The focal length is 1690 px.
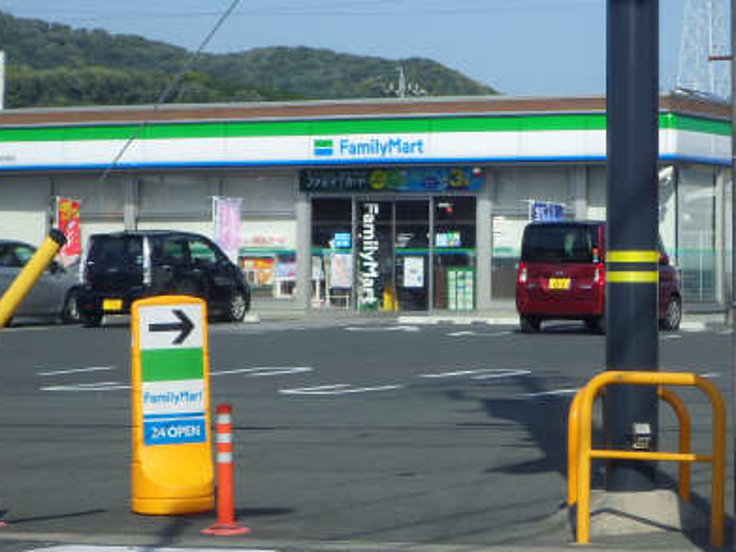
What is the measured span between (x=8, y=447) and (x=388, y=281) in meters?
29.7

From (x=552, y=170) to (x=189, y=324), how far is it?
1287 inches

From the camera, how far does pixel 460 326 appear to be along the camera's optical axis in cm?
3631

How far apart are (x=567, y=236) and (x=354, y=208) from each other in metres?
14.3

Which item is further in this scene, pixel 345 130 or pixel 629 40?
pixel 345 130

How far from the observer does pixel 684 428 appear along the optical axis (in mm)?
10871

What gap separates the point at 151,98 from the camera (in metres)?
69.2

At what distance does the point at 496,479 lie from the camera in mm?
12859

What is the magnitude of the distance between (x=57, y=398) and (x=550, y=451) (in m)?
7.86

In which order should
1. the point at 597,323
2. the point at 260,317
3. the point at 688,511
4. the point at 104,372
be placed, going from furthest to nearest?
the point at 260,317
the point at 597,323
the point at 104,372
the point at 688,511

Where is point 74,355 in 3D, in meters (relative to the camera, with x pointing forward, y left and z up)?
(26.98, 4.64, -1.25)

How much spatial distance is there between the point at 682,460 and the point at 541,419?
662cm

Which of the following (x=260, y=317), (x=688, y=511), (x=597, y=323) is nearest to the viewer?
(x=688, y=511)

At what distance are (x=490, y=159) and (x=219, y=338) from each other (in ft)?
45.9

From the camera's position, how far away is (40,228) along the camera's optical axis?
4952 cm

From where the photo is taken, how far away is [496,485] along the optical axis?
12594 millimetres

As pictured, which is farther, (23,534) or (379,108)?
(379,108)

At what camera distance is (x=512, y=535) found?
1054 centimetres

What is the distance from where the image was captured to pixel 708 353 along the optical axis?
25.7 meters

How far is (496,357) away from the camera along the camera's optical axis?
83.4 feet

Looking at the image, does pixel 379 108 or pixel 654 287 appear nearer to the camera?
pixel 654 287

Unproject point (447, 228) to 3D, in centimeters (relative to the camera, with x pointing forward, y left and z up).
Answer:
(4451, -208, 124)

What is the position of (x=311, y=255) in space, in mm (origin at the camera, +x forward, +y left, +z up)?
(46061, 1531, 562)
